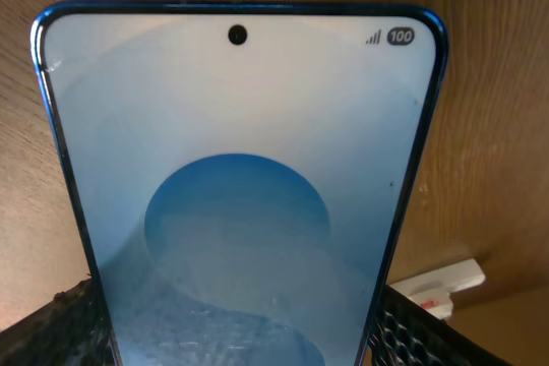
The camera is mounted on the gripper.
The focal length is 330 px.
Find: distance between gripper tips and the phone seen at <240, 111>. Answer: 0.056 metres
